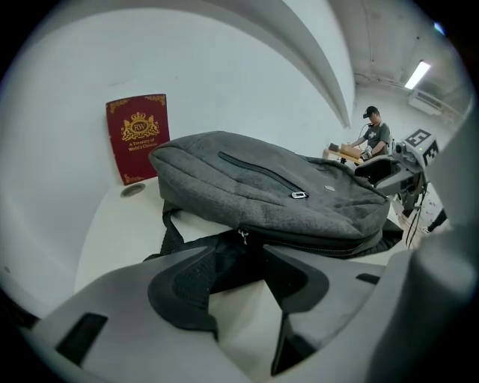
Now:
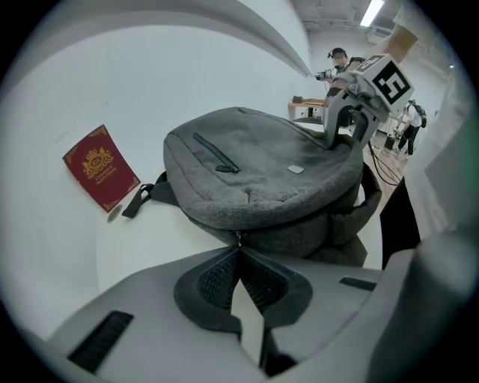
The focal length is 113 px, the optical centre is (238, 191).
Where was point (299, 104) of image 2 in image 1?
[333, 152]
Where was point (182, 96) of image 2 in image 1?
[246, 107]
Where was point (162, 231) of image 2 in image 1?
hidden
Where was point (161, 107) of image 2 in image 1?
[224, 108]
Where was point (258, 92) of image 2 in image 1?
[305, 130]
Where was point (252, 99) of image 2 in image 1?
[298, 134]
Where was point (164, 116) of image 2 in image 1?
[223, 118]
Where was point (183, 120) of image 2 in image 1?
[238, 130]
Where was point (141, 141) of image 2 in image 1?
[192, 130]
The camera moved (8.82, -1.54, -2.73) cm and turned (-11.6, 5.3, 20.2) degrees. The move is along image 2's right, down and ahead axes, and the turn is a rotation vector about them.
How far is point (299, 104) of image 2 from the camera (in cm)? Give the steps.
Match in image 1: (333, 152)
Lens distortion: too large to triangulate
Estimated depth: about 127.5 cm
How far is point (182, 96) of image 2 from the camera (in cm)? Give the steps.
Match in image 1: (246, 107)
Lens distortion: too large to triangulate
Estimated depth: about 35.3 cm
